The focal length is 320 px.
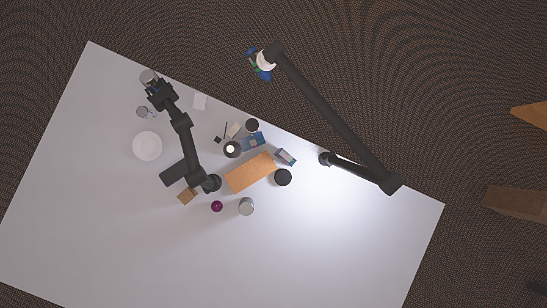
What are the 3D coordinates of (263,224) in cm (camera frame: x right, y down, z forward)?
(-4.9, 34.6, 155.2)

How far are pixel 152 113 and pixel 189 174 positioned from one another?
17.41 inches

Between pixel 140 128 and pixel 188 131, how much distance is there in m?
0.406

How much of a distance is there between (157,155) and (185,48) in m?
1.016

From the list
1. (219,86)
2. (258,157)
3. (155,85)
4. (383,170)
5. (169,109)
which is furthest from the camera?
(219,86)

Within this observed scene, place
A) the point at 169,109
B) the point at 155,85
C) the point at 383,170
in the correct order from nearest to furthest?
1. the point at 383,170
2. the point at 169,109
3. the point at 155,85

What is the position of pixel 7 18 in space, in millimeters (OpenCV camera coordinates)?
(-1781, -910, 2116)

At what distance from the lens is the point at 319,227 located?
157.1 centimetres

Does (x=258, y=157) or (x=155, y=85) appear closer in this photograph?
(x=155, y=85)

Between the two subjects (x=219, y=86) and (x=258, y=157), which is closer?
(x=258, y=157)

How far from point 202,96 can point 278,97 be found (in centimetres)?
84.3

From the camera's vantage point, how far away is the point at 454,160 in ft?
7.634

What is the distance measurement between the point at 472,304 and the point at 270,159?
78.68 inches

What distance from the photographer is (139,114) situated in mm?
1384

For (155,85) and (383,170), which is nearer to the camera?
(383,170)

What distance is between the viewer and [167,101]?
130.8 centimetres

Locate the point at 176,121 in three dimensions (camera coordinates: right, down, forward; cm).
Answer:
(-38.0, -12.8, 124.0)

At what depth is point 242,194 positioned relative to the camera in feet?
5.070

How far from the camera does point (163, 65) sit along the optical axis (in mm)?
2186

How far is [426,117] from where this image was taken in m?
2.315

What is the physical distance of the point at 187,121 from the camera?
1.244m

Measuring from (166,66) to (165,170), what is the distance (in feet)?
3.236

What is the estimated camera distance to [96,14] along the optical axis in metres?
2.157
